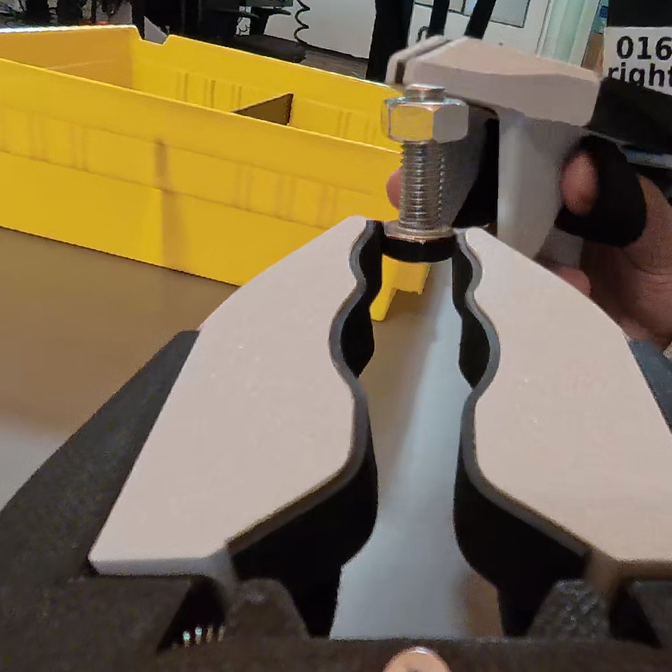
The straight-line distance between the yellow bin located at (93, 135) and the nut located at (424, 118) is 0.266 meters.
The estimated depth of the yellow bin located at (93, 135) from the camera is 0.335 meters.
Of the steel bolt located at (421, 187) and point (459, 667), the lower depth value goes to point (459, 667).
From where the picture was taken, the nut located at (424, 118) is about 0.118 meters away.
